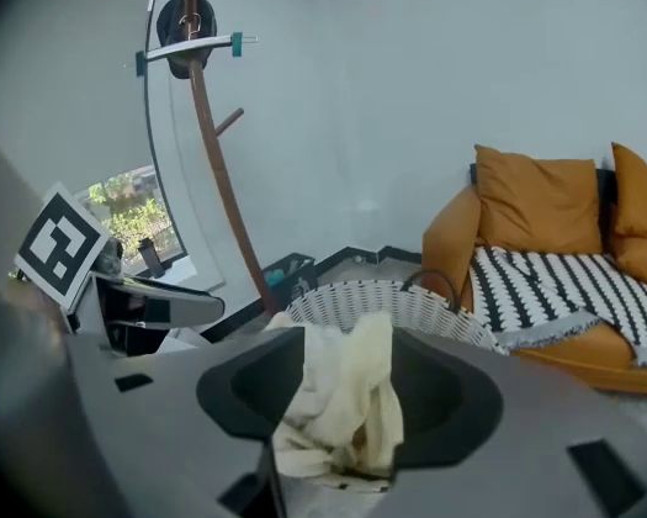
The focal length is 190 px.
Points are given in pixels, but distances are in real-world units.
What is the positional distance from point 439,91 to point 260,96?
34.33 inches

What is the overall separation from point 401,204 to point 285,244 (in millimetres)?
708

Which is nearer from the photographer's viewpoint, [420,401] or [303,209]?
[420,401]

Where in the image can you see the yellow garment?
[345,403]

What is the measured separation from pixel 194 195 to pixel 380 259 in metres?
1.116

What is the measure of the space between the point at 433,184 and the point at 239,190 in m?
0.960

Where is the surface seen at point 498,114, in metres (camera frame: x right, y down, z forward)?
(0.707, -0.587, 0.430)

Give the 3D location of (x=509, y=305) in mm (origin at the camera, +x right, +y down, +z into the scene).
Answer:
(396, 113, 287)

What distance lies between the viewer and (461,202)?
0.457 meters

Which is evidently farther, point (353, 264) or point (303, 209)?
point (353, 264)

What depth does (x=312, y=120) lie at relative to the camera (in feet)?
3.057

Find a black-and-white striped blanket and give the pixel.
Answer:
(589, 286)

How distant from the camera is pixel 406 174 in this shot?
0.882 metres

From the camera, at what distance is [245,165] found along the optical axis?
803 mm

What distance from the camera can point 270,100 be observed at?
76.5 cm

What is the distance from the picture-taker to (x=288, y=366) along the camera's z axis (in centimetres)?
8.3

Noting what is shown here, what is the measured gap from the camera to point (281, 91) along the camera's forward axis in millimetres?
779

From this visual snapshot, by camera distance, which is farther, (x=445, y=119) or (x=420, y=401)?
(x=445, y=119)

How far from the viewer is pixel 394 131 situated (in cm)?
79.9
